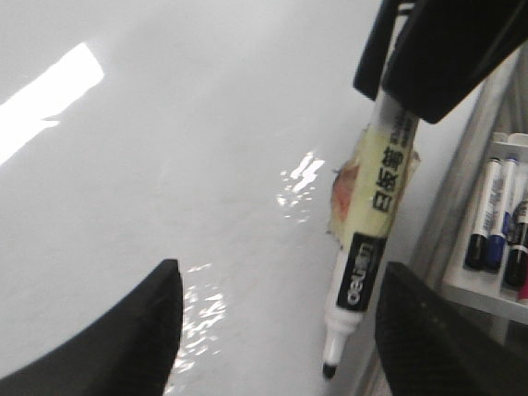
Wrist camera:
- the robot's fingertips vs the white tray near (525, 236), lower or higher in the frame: lower
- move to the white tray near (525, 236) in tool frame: right by 22.9 centimetres, then down by 14.0 centimetres, then forward by 27.2 centimetres
